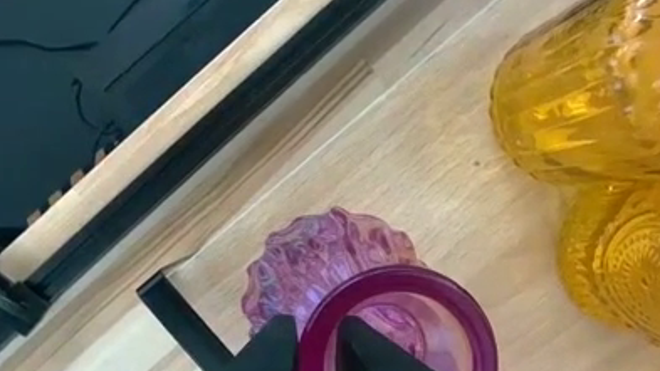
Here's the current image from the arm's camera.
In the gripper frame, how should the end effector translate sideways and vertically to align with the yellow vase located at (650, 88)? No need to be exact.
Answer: 8 cm to the right / 5 cm up
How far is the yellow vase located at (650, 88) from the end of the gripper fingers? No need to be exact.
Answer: around 11 cm
